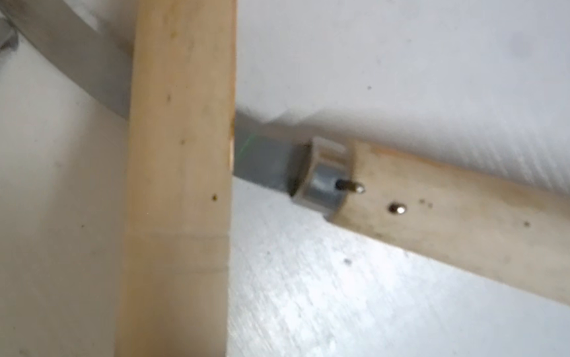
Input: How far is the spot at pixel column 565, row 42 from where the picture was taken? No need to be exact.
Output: Approx. 0.14 metres
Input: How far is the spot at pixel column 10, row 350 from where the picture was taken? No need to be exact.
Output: Approx. 0.11 metres
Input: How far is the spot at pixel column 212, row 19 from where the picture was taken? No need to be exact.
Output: Approx. 0.09 metres
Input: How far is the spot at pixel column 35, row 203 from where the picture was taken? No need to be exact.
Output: Approx. 0.10 metres
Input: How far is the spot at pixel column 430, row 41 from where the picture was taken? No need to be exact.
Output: Approx. 0.13 metres
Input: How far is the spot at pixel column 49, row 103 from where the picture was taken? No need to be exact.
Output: Approx. 0.10 metres
